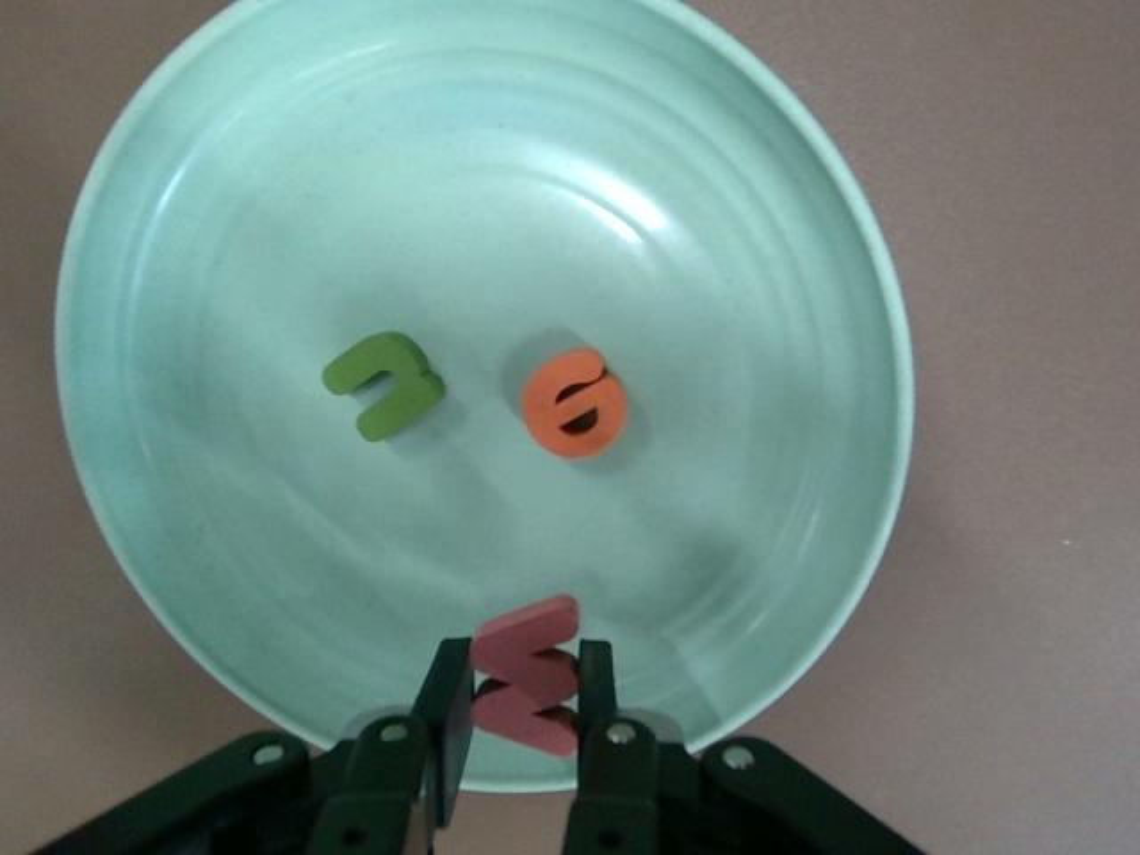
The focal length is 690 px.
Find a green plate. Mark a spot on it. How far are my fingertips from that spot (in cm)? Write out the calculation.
Where the fingertips would meet: at (529, 681), depth ≈ 16.4 cm
Green plate: at (535, 196), depth ≈ 16.3 cm
Ahead = object depth − fingertip depth = 16.3 − 16.4 = -0.1 cm
Right of the fingertips ≈ 0.2 cm
Down from the fingertips ≈ -11.5 cm
Distance = √(ahead² + right² + down²) = √((-0.1)² + 0.2² + (-11.5)²) = 11.5 cm
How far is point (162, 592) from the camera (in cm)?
18.1
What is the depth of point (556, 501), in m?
0.184
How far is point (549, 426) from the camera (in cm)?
17.0
